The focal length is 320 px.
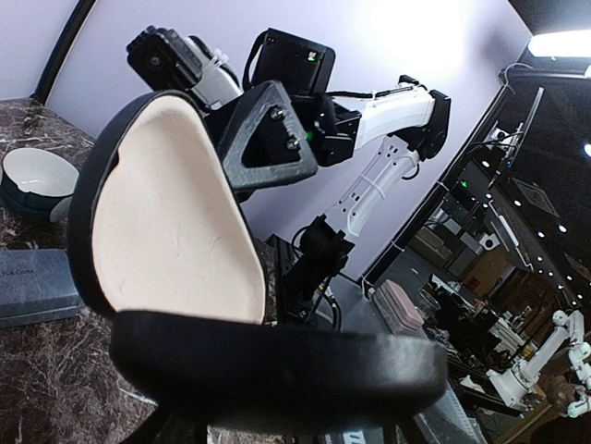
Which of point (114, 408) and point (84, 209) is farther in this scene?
point (114, 408)

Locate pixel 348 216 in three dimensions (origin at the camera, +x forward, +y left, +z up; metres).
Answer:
(0.529, -0.103, 0.011)

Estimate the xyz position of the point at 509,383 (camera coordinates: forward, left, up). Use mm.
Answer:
(708, -668, -481)

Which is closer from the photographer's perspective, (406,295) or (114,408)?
(114,408)

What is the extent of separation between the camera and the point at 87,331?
0.837 feet

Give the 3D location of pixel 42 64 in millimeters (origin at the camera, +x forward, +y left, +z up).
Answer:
(554, 608, 394)

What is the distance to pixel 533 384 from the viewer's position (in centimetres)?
66.4

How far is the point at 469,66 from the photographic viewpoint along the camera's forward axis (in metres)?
0.646

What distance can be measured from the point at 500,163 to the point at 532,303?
15.566 feet

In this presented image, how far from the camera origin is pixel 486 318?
2.934 meters

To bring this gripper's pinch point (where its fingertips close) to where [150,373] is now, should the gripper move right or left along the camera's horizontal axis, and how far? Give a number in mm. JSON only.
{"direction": "left", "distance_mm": 25}

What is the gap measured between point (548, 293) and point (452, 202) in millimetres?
4684

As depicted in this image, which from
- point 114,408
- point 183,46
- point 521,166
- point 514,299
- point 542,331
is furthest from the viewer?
point 514,299

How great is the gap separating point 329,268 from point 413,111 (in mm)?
300

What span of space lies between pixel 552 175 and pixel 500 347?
7.353ft

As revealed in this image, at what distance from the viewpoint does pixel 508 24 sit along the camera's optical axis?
59.2cm

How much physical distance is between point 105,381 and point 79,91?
2.366ft

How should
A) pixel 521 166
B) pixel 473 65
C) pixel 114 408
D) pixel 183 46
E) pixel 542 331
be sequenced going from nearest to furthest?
pixel 183 46
pixel 114 408
pixel 473 65
pixel 542 331
pixel 521 166

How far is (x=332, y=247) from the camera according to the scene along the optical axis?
0.534 metres

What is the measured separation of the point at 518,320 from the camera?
3876mm

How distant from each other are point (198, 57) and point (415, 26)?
0.645m

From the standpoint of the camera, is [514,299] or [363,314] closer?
[363,314]

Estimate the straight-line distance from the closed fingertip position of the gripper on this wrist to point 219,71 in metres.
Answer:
0.223

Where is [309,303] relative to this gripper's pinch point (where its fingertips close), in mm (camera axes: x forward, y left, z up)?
(484, -39, -95)

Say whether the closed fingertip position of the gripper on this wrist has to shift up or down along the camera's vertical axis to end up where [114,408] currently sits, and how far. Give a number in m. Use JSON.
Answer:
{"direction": "down", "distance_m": 0.103}

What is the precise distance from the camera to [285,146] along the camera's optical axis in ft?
0.611

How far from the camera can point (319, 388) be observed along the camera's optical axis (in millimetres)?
45
